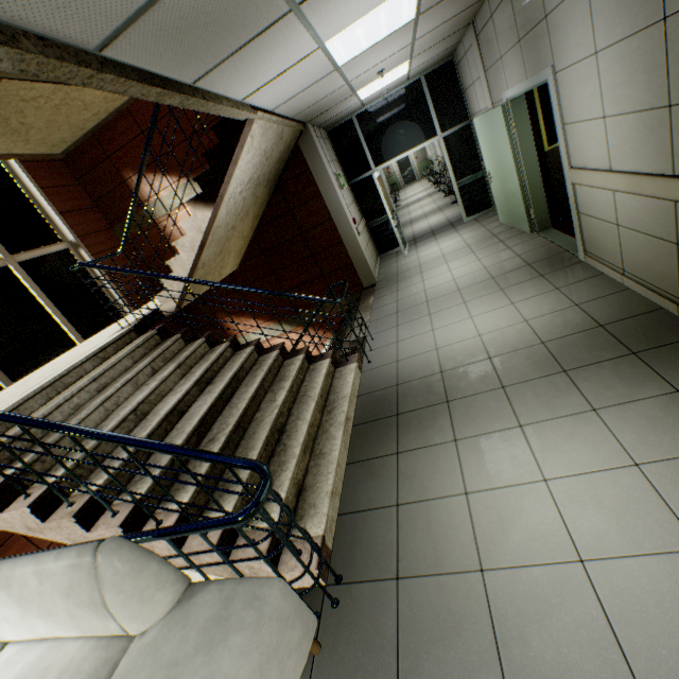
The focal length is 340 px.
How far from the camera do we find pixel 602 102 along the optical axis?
288 cm

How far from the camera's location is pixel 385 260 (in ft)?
28.6

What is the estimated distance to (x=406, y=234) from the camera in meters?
10.1

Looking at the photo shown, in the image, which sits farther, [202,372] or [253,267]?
[253,267]

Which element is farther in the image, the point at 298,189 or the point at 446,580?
the point at 298,189

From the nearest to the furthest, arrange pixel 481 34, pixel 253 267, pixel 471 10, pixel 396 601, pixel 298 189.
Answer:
pixel 396 601 < pixel 471 10 < pixel 481 34 < pixel 298 189 < pixel 253 267

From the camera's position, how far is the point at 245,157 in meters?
4.49

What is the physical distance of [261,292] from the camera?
414 centimetres

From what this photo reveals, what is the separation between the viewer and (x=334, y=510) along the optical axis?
8.71ft

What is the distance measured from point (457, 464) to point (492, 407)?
63cm

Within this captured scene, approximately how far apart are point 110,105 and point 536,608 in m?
8.77

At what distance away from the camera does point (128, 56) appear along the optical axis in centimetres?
202

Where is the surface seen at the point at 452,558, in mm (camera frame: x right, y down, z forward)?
(676, 1311, 2031)

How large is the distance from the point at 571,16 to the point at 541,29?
0.65 meters

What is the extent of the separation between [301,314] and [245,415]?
15.8 feet

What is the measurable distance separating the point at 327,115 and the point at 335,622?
24.3ft

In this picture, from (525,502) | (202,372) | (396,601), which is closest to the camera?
(396,601)

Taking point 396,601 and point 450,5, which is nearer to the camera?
point 396,601

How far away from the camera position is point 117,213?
756 cm

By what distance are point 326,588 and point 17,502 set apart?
2.33 m

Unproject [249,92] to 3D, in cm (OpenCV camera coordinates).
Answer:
(-92, -253, 349)

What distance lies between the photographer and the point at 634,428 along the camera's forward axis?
2.21 metres

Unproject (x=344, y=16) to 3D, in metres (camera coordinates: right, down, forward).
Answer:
(0.04, -2.77, 2.91)
